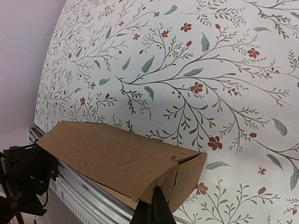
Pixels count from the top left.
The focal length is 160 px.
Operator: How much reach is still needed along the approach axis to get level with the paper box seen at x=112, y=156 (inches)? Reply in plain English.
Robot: The approach-axis offset between the TCP and the paper box seen at x=112, y=156 is 1.2 inches.
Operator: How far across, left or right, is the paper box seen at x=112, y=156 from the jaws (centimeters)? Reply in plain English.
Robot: For the fingers to line up with the paper box seen at x=112, y=156, the hand should shift 3.0 centimeters left.
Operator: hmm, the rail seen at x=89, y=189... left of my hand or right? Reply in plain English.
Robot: To bring the tool in line with the rail seen at x=89, y=189, nudge it left.
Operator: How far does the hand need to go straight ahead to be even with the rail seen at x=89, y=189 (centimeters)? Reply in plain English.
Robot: Ignoring sideways offset, the rail seen at x=89, y=189 is ahead of the fingertips along the approach axis by 14.1 centimeters.
